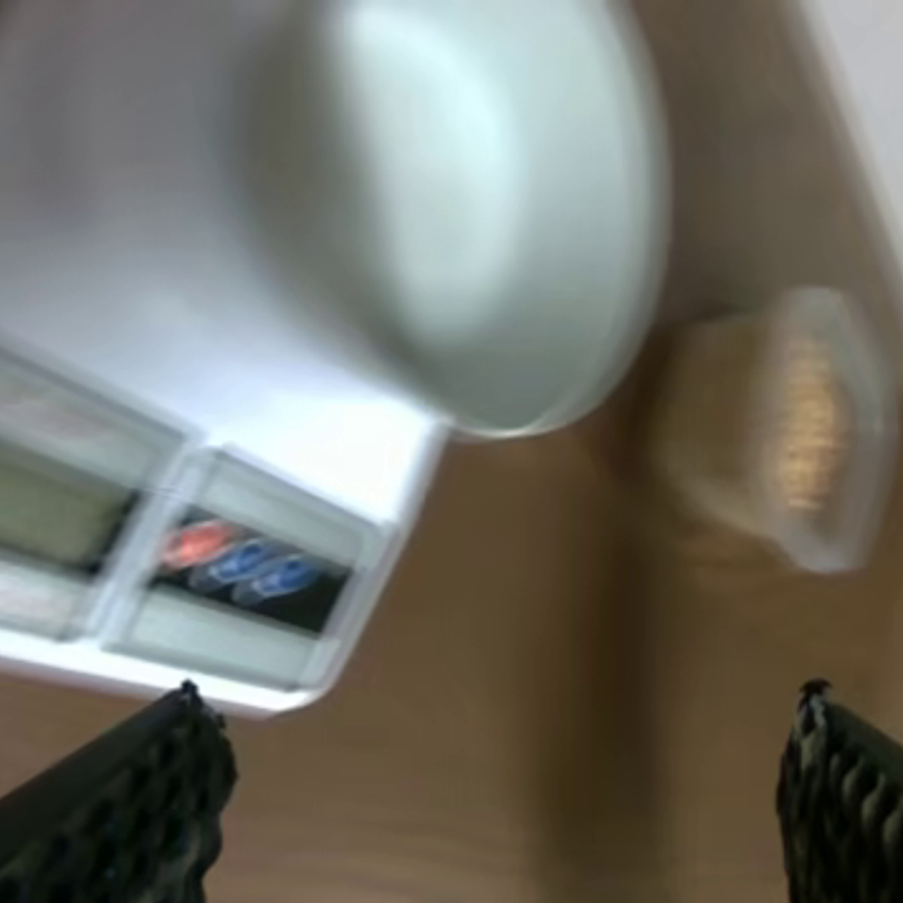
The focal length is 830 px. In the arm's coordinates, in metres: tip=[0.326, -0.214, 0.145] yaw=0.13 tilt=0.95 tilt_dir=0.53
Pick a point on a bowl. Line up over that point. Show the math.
Bowl: at (459, 203)
Spot straight below the gripper: (8, 554)
Offset right in the picture ≈ 0.117 m
Offset up in the picture ≈ 0.089 m
Picture right, in the arm's axes = (cos(yaw), sin(yaw)) = (cos(0.13), sin(0.13)) = (0.992, 0.130)
Picture up, in the arm's axes = (-sin(yaw), cos(yaw)) = (-0.130, 0.992)
Move = offset right * picture right + offset up * picture up = 0.117 * (0.992, 0.130) + 0.089 * (-0.130, 0.992) = (0.104, 0.103) m
Goal = tip + move = (0.326, -0.214) + (0.104, 0.103) = (0.430, -0.111) m
Length of the move = sqrt(0.104^2 + 0.103^2) = 0.146 m
Already lined up (within 0.02 m)? 0.146 >= 0.02, so no
